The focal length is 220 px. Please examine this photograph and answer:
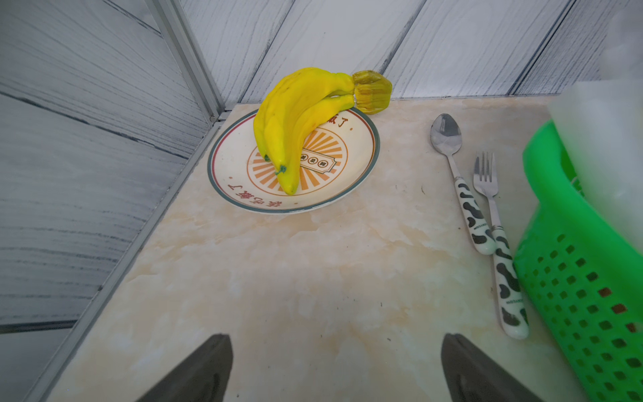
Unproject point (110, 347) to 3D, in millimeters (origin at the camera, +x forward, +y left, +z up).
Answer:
(167, 163, -94)

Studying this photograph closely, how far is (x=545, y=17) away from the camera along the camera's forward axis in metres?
0.29

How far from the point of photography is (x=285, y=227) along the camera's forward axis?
218 millimetres

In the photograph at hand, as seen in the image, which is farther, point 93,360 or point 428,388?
point 93,360

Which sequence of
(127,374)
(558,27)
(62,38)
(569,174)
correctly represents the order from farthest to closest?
(558,27)
(62,38)
(127,374)
(569,174)

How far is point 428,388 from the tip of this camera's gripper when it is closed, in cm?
9.1

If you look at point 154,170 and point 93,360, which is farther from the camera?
point 154,170

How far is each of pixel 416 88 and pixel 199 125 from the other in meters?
0.36

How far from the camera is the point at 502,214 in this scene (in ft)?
0.69

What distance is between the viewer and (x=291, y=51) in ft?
1.09

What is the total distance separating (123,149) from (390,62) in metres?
0.37

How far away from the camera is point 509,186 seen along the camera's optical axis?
0.23 meters

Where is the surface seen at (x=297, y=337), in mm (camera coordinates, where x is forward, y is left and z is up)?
(162, 23, -83)

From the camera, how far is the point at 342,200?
0.764 feet

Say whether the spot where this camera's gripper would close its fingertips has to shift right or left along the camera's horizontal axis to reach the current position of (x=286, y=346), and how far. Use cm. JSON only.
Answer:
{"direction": "left", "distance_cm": 3.1}

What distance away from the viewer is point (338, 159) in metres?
0.26

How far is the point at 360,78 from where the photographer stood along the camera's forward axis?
0.26 metres

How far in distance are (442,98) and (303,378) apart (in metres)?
0.39

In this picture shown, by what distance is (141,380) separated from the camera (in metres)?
0.15

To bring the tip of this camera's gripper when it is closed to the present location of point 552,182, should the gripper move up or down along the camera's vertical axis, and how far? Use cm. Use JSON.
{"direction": "up", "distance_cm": 6.5}

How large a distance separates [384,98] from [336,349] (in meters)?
0.26

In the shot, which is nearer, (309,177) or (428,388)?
(428,388)

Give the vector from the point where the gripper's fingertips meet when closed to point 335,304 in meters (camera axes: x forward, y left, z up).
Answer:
(0.079, -0.004, -0.015)

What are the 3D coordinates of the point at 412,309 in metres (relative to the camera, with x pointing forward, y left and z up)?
(0.168, -0.062, -0.067)

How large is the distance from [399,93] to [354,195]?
224 mm

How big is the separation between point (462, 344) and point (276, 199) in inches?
7.28

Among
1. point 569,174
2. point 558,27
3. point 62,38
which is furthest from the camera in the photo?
point 558,27
